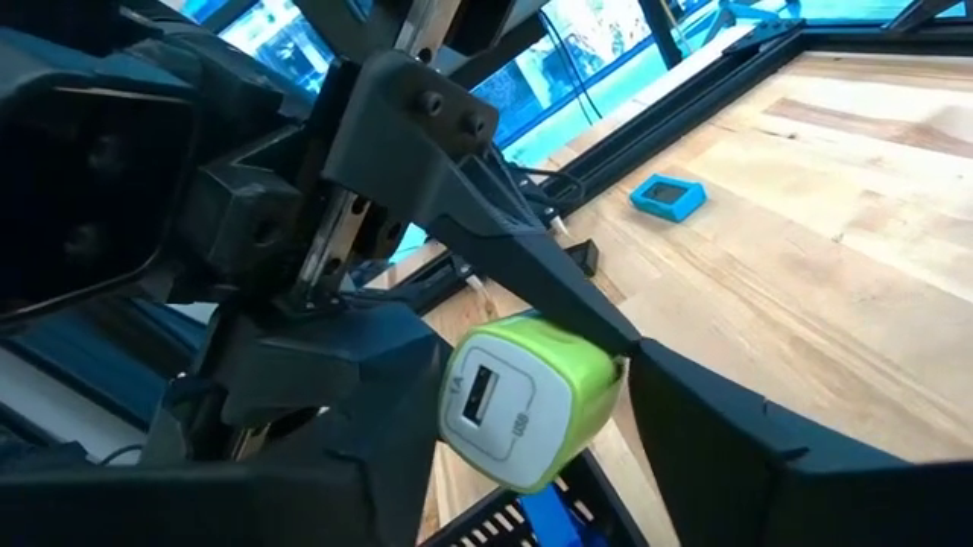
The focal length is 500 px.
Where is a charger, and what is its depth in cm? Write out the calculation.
Position in the image: (532, 385)
Endpoints: (454, 353), (588, 442)
Apparent size = sqrt((588 - 454)**2 + (442 - 353)**2) = 161 px
Real size ~ 3.0 cm
Depth = focal length * real size / apparent size = 500 * 3.0 / 161 = 9.3 cm
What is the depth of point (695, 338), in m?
0.309
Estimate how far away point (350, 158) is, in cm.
10.4
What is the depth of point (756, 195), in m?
0.374
